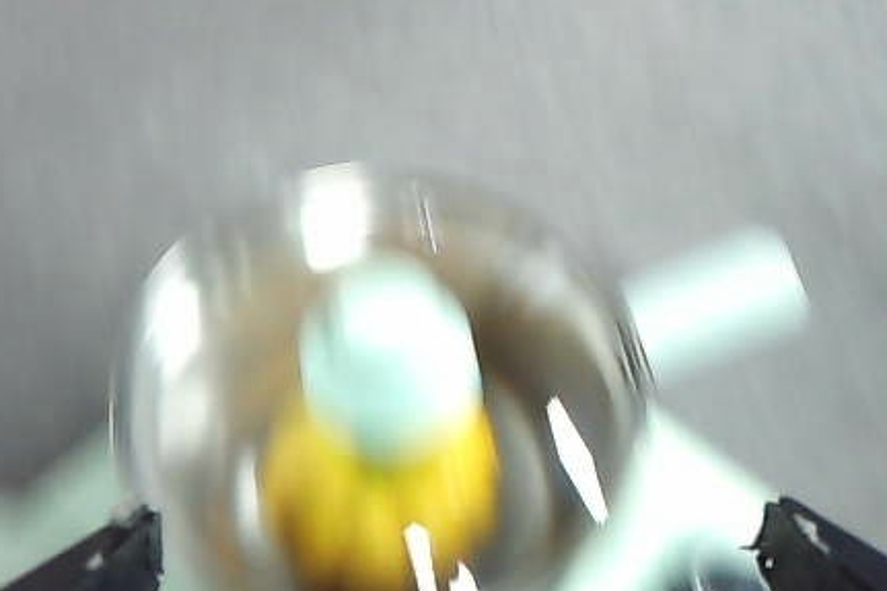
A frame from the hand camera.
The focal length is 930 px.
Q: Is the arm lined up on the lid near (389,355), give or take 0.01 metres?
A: no
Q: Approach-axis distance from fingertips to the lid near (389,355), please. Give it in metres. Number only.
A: 0.115
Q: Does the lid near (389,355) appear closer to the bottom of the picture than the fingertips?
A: no
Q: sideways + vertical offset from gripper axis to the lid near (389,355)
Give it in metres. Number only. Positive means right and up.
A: (-0.020, -0.024)
